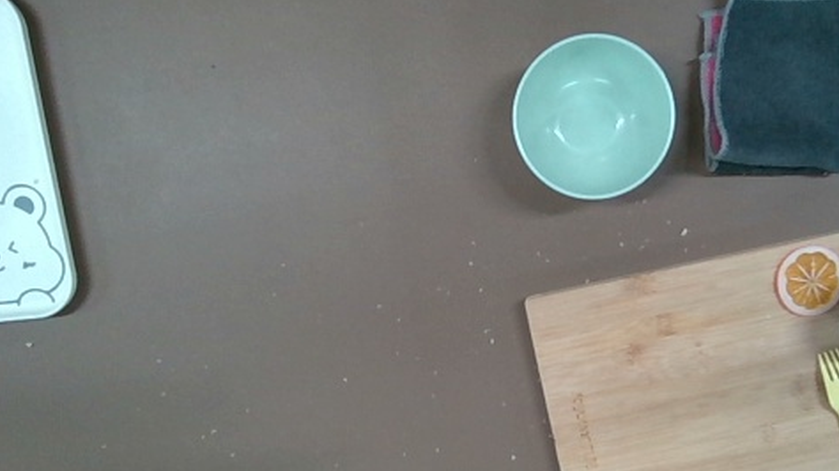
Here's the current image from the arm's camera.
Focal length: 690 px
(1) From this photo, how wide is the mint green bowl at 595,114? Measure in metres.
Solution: I'd say 0.121 metres.
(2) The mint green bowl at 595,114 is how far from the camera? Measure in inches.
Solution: 21.4 inches or so.
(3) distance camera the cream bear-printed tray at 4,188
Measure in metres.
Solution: Around 0.563 metres.
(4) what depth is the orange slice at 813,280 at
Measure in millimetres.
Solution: Roughly 557 millimetres.
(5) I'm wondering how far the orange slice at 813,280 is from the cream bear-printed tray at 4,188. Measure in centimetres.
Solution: Around 67.2 centimetres.
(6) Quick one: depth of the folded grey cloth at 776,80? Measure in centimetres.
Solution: The depth is 53.4 centimetres.
